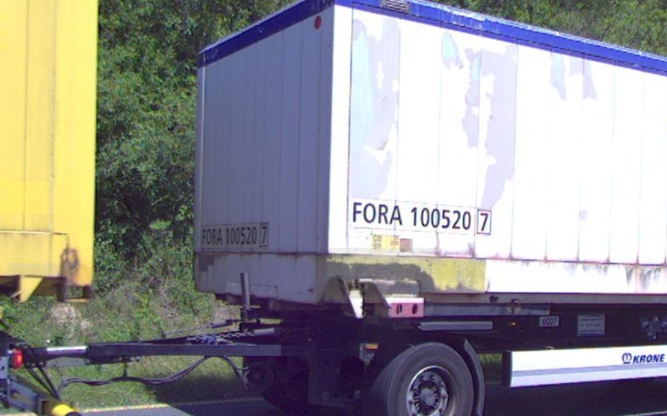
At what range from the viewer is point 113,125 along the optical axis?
208 inches

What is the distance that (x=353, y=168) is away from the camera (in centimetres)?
771

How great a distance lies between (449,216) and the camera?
6.63m

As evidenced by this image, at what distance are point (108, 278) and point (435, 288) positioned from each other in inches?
104

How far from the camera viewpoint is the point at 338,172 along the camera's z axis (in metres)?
7.98

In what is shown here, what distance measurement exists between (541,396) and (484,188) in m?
1.90

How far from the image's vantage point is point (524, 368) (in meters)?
7.18

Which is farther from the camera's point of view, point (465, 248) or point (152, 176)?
point (465, 248)

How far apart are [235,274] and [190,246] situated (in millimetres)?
388

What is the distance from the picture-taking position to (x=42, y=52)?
5.05 meters

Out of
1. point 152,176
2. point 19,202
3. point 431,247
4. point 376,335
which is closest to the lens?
point 19,202

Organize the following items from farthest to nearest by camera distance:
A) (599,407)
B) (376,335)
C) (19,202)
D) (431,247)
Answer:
(599,407)
(376,335)
(431,247)
(19,202)

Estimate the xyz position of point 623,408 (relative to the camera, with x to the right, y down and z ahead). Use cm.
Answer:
(299, 200, 854)

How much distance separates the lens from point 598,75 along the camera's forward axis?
299 inches

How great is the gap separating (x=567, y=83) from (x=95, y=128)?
4192 millimetres

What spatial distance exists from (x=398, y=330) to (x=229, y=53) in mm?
3132

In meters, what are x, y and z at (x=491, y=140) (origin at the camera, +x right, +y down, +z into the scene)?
(1.29, -0.53, 6.91)

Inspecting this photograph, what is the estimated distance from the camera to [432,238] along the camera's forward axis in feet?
21.9

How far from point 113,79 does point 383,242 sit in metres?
2.86

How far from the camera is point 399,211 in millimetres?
7089

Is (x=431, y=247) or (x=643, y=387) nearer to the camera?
(x=431, y=247)

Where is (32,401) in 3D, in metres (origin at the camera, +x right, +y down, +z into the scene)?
(-1.84, 1.14, 5.01)

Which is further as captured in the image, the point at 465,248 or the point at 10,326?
the point at 465,248
